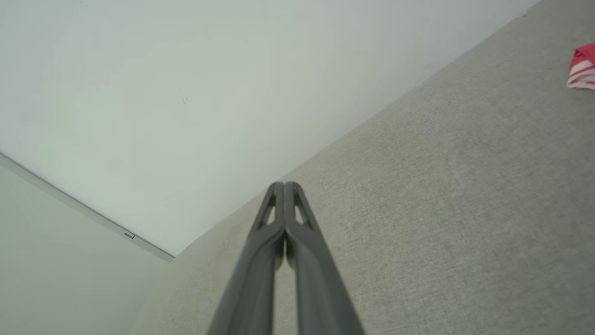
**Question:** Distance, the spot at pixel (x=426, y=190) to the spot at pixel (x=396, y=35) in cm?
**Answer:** ~41.0 cm

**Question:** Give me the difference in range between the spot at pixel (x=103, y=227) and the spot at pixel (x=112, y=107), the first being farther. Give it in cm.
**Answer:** The spot at pixel (x=103, y=227) is farther by 28.2 cm.

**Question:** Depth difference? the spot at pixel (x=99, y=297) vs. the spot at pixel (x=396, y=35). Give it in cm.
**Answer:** About 35.4 cm.

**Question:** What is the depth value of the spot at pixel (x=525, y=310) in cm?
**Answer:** Looks like 15.7 cm.

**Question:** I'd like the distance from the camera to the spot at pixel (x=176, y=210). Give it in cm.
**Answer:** Roughly 89.3 cm.

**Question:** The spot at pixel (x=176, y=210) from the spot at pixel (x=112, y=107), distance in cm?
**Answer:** My estimate is 38.0 cm.

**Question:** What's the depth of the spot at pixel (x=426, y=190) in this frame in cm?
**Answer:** About 25.8 cm.

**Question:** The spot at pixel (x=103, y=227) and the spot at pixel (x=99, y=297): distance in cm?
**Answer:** Close to 25.9 cm.

